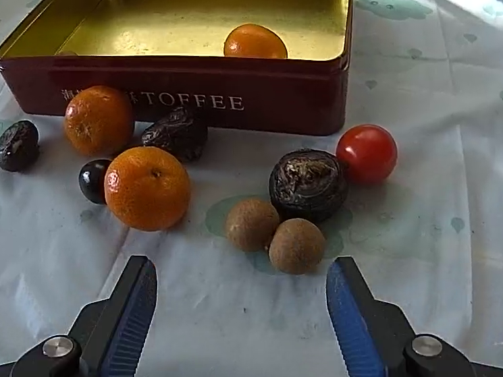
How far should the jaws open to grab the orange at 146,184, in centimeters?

approximately 4.0 cm

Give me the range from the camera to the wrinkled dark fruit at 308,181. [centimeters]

approximately 18.5 cm

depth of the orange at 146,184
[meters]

approximately 0.184 m

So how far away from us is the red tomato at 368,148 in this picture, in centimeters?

approximately 19.3 cm

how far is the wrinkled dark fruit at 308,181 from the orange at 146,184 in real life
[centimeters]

approximately 7.3 cm

